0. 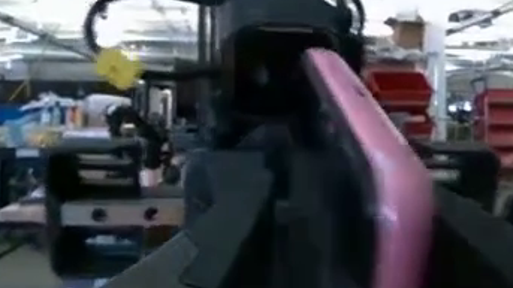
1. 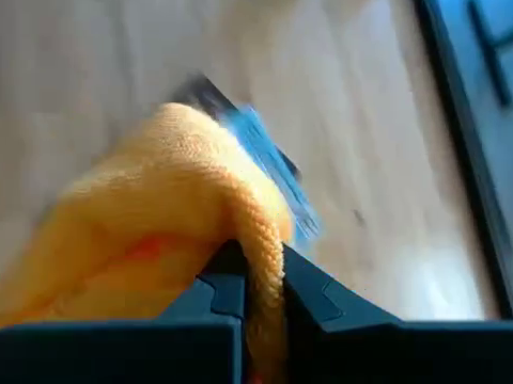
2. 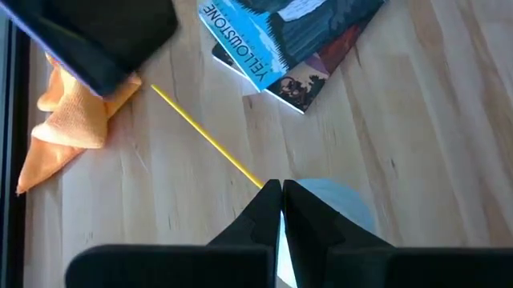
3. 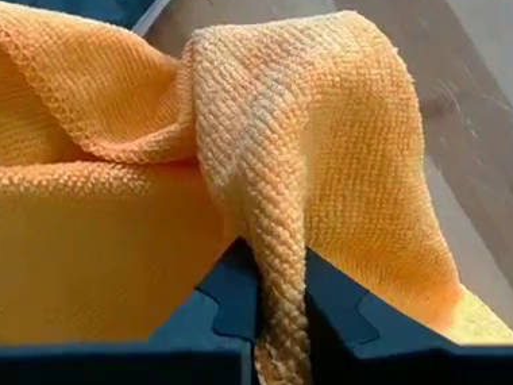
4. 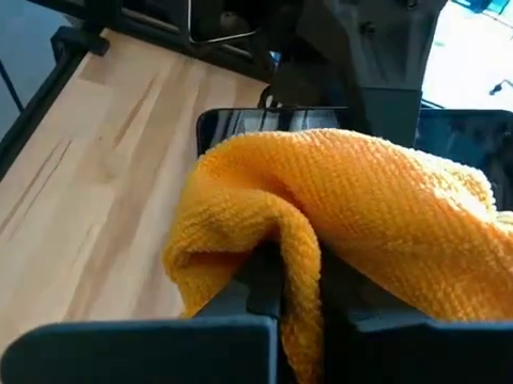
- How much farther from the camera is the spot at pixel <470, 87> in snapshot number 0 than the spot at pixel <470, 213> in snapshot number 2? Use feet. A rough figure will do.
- 14ft.
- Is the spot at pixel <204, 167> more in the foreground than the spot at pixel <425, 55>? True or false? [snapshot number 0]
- True.
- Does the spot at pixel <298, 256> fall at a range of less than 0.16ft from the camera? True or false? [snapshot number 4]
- False.
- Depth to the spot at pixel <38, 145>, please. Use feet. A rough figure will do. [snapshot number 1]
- Approximately 1ft.
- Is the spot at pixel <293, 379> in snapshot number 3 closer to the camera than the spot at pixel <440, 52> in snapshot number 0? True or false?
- True.
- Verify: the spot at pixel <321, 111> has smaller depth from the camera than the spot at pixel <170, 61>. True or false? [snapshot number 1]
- False.
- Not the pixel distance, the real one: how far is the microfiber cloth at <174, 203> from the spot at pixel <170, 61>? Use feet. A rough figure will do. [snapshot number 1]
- Approximately 1ft.
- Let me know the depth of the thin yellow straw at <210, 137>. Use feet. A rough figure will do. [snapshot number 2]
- Approximately 1ft.
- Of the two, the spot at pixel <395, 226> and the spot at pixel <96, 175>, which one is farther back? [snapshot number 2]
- The spot at pixel <96, 175>.
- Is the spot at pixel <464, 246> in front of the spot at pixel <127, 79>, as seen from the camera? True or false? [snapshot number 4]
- True.
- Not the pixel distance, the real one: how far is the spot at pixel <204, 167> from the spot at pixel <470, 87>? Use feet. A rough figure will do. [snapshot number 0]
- Approximately 16ft.
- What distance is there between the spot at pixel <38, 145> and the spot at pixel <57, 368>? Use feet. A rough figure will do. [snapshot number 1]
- Approximately 1ft.
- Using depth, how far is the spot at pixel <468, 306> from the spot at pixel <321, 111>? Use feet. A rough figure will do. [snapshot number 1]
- Approximately 1ft.
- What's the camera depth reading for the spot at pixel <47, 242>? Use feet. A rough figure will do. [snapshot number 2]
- Approximately 1ft.
